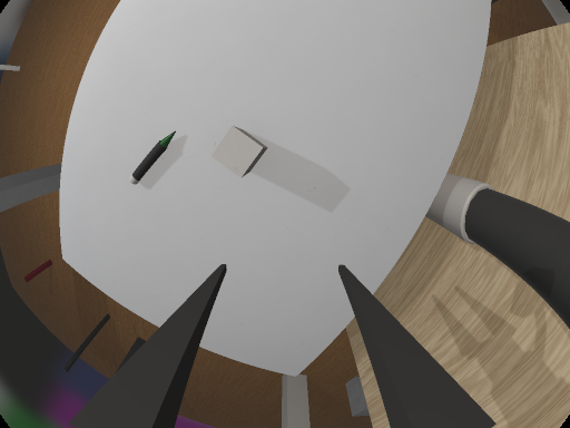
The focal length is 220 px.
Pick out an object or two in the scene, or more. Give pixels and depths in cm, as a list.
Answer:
- block (238, 152): 17.2 cm
- marker (150, 158): 20.6 cm

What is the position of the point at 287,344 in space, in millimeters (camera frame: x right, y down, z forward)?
(4, 209, 304)

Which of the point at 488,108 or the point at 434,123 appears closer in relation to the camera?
the point at 434,123

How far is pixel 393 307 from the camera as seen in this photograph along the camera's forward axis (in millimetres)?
429

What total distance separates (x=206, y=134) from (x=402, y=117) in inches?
8.57

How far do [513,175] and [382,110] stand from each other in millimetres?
311

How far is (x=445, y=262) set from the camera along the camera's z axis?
0.342 m

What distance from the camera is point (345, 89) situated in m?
0.196

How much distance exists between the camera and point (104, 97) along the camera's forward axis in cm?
19.0

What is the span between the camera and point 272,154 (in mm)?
218

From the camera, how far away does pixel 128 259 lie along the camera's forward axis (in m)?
0.260

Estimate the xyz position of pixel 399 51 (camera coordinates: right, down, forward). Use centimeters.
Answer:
(13.3, -18.8, 17.7)

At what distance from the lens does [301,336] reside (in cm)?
29.6

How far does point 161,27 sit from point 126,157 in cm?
17.4

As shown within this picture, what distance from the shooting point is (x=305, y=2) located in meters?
0.162

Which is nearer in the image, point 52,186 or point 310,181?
point 310,181

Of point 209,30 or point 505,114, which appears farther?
point 505,114

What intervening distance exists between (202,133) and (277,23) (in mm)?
150
